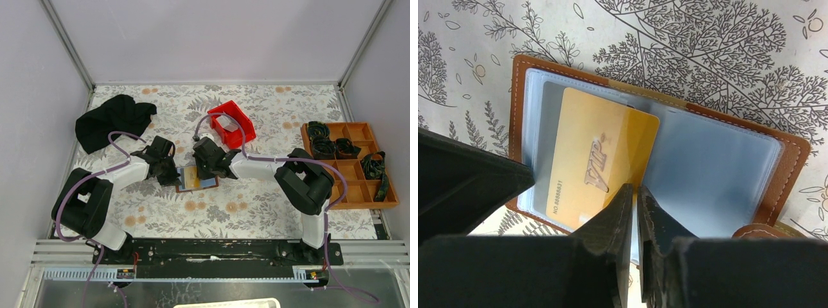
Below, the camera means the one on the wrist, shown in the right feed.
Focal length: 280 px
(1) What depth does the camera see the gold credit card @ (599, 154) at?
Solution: 15.5 cm
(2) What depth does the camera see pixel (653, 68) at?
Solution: 14.2 cm
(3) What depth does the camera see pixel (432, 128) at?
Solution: 20.5 cm
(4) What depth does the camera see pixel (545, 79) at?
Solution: 15.6 cm
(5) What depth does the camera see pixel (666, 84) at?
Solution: 14.2 cm
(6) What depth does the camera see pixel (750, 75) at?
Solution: 12.8 cm
